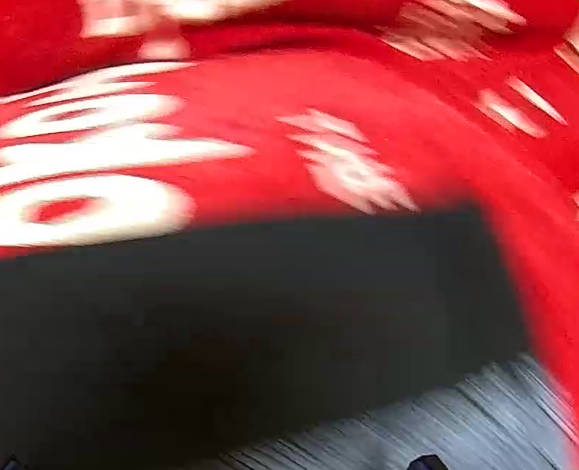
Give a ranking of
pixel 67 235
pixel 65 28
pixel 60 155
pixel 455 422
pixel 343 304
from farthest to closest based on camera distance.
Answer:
pixel 65 28 → pixel 60 155 → pixel 67 235 → pixel 343 304 → pixel 455 422

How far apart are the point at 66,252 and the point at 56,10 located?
12.08 inches

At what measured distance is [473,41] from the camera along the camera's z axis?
0.522 meters

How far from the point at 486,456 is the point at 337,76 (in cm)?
34.0

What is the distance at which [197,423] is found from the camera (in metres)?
0.133

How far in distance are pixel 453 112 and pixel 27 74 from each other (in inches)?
15.98

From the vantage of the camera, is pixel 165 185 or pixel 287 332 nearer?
pixel 287 332

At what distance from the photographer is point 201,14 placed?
39.1cm

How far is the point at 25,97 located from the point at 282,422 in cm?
41.2

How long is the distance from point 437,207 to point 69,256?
157mm

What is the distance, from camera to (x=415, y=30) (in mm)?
494

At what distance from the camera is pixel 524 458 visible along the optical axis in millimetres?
131

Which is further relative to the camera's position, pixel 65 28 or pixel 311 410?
pixel 65 28

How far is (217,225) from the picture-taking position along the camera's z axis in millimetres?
181

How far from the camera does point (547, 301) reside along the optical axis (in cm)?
20.8

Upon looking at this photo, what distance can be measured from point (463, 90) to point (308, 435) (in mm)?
416

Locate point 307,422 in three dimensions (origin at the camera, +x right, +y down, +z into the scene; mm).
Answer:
(7, 60, 136)

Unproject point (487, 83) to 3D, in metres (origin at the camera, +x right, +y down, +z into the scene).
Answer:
(0.224, -0.179, 0.451)

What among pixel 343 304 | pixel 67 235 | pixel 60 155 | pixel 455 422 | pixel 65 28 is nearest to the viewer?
pixel 455 422

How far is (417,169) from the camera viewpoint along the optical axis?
27.2 cm

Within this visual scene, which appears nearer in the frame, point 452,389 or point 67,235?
point 452,389

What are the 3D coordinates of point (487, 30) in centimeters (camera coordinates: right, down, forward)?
(26.6, -28.0, 51.0)

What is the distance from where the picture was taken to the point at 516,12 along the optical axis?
0.505m
